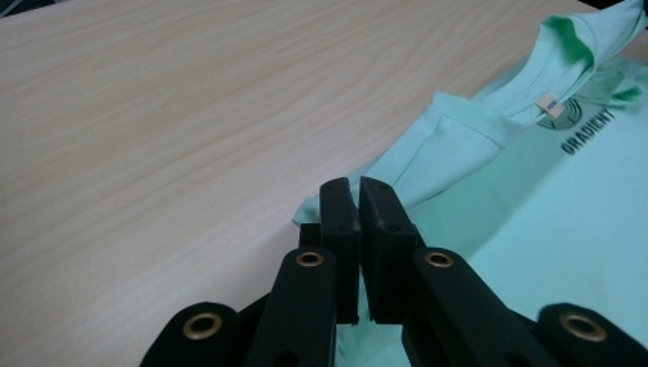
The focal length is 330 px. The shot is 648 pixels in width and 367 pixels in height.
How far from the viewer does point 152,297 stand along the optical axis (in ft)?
0.510

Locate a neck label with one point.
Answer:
[549, 104]

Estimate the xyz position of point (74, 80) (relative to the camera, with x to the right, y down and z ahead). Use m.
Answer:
(-0.181, -0.075, 0.239)

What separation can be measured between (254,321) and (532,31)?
1.194 feet

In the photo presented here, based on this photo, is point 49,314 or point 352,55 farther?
point 352,55

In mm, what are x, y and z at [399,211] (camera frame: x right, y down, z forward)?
(19, 7, 84)

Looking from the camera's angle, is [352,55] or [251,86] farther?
[352,55]

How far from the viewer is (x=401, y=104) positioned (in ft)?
0.787

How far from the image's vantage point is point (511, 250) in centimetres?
17.8

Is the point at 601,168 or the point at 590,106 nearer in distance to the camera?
the point at 601,168

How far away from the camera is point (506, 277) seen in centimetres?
16.9

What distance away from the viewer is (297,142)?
0.703 feet

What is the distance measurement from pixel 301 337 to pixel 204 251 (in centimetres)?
13.3

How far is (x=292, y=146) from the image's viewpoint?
21.3 centimetres

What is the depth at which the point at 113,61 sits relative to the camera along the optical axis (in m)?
0.253

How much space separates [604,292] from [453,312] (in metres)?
0.168

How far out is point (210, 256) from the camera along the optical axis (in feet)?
0.553

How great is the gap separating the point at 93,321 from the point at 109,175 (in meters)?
0.084
